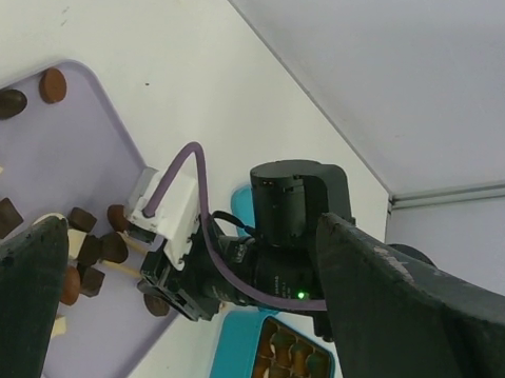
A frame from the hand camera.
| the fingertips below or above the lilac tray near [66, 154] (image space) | below |
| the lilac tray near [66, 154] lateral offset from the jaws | 12.9 cm to the left |
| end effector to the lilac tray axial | 22.7 cm |
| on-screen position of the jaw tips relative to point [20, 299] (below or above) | above |
